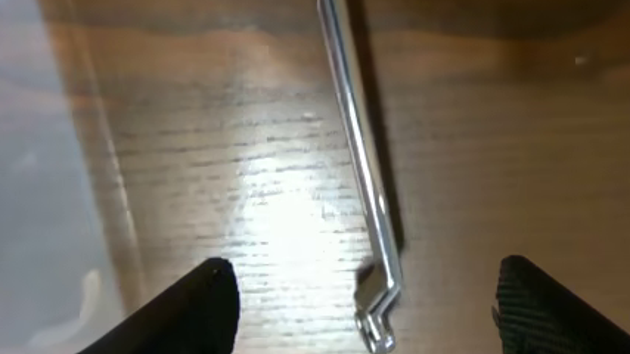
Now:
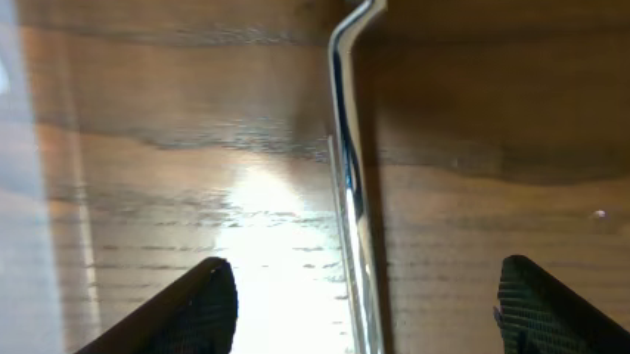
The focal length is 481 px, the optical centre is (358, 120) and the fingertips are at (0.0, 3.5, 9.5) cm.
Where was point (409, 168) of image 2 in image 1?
[395, 34]
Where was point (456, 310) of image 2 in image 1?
[451, 165]
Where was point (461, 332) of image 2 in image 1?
[457, 186]
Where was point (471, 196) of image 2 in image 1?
[455, 56]
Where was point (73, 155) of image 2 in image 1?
[82, 50]
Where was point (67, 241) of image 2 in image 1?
[89, 132]
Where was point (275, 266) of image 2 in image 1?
[281, 138]
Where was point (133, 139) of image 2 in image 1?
[136, 29]
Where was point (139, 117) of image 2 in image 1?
[138, 6]
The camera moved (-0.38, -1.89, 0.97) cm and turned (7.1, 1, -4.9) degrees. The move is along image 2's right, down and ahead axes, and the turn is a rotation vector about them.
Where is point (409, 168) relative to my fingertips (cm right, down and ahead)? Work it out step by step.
In image 1: (395, 34)
Lens distortion: small
Without the rotation = (395, 34) rotated by (-7.1, -1, 4.9) degrees = (391, 98)
Disparity in y = 98 - 168 = -70 px
Pixels from centre = 98 - 120 = -22 px
Depth = (focal length × move down - pixels from centre × move ahead) / disparity = (481 × (-1.89) - (-22) × 0.97) / (-70) = (-909.09 - (-21.34)) / (-70) = -887.75 / (-70) = 12.7 cm
Right of the camera = (x - centre x) × depth / focal length = (409 - 358) × 12.7 / 481 = 1.3 cm
Down from the camera = (y - centre y) × depth / focal length = (168 - 120) × 12.7 / 481 = 1.3 cm
Offset = (right, down, depth) - fingertips = (1.3, 1.3, 12.7) - (0.0, 3.5, 9.5) = (1.3, -2.2, 3.2) cm
Between the fingers? no
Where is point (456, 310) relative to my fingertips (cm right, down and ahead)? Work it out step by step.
In image 1: (451, 165)
Lens distortion: small
Without the rotation = (451, 165) rotated by (-7.1, -1, 4.9) degrees = (437, 233)
Disparity in y = 233 - 310 = -77 px
Pixels from centre = 233 - 120 = 113 px
Depth = (focal length × move down - pixels from centre × move ahead) / disparity = (481 × (-1.89) - 113 × 0.97) / (-77) = (-909.09 - 109.61) / (-77) = -1018.7 / (-77) = 13.2 cm
Right of the camera = (x - centre x) × depth / focal length = (456 - 358) × 13.2 / 481 = 2.7 cm
Down from the camera = (y - centre y) × depth / focal length = (310 - 120) × 13.2 / 481 = 5.2 cm
Offset = (right, down, depth) - fingertips = (2.7, 5.2, 13.2) - (0.0, 3.5, 9.5) = (2.7, 1.7, 3.7) cm
Between the fingers? no
